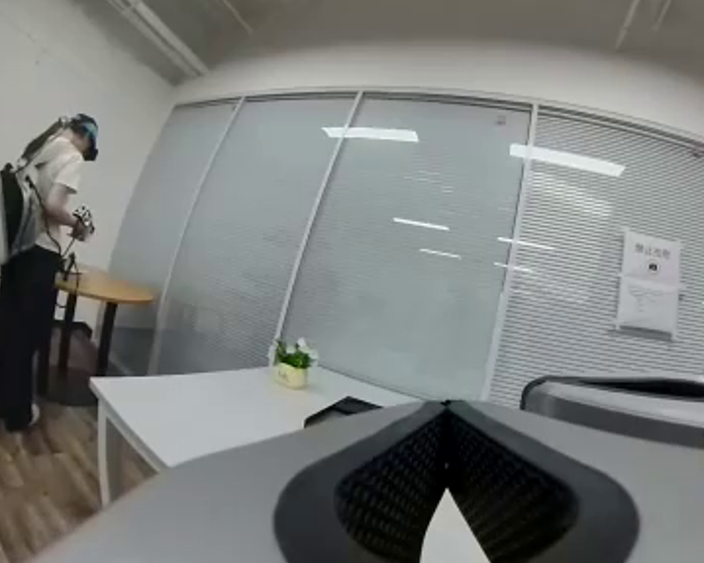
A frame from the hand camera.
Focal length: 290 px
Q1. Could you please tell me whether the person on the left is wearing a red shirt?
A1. No, it's white.

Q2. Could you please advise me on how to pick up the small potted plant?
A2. Please grip it gently by the pot and keep it upright, so the leaves and flowers aren't crushed.

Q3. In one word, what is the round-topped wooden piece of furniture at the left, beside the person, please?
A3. Table

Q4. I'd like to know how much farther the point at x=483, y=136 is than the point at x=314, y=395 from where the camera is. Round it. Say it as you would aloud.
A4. twenty-eight centimetres

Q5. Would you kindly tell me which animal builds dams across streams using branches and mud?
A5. Beavers build dams across streams using branches and mud.

